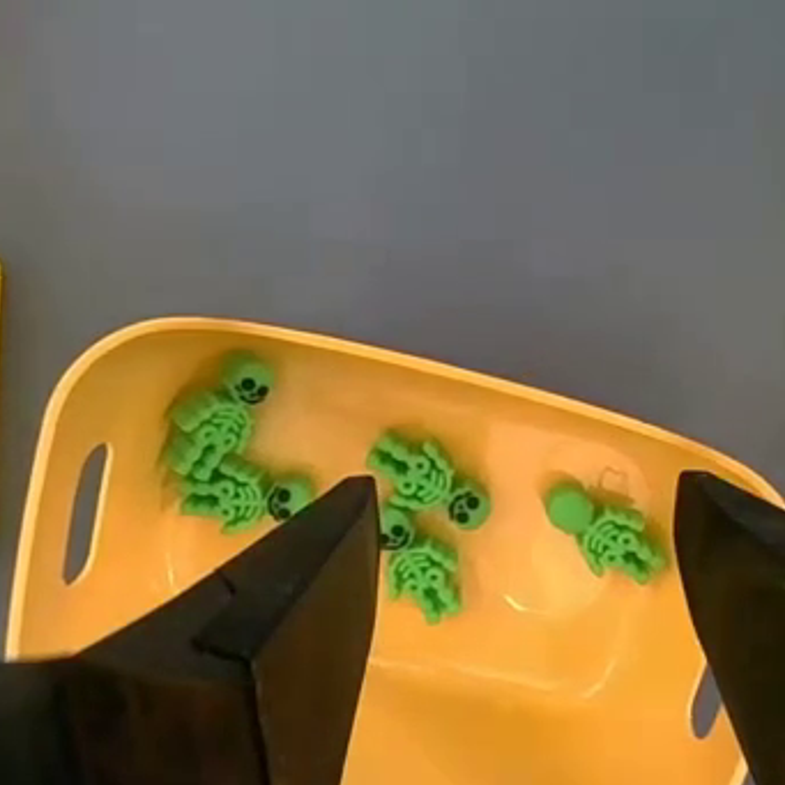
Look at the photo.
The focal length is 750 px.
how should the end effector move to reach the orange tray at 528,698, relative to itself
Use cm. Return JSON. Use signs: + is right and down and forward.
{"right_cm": 1.0, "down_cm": 9.6, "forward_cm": 6.9}
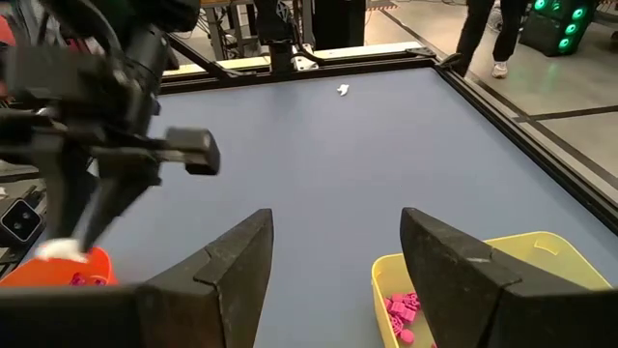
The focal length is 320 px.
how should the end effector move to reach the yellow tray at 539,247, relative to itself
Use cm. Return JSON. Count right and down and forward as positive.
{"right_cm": 21.5, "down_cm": 12.0, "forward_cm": 16.3}
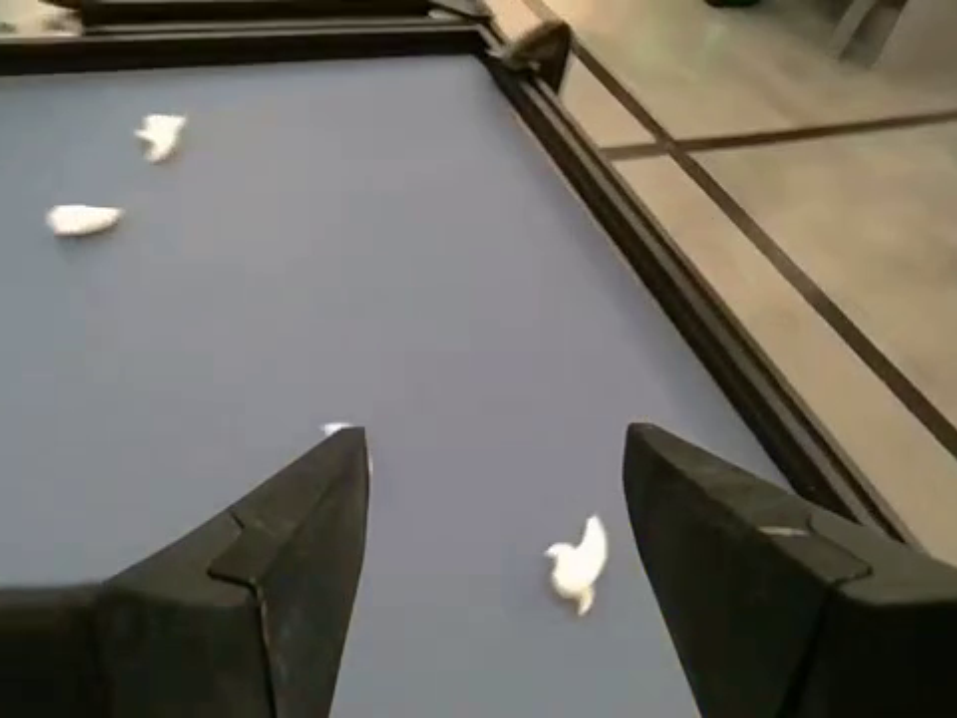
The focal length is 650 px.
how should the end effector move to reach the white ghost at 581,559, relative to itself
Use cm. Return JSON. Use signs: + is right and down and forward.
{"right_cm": 4.4, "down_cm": 10.1, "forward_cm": 10.5}
